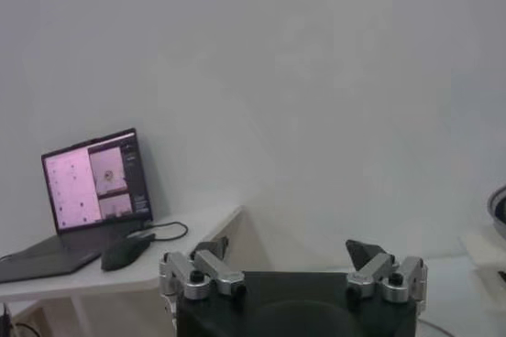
real length of the dark mouse: 4.4 inches
farther from viewpoint the laptop vs the dark mouse: the laptop
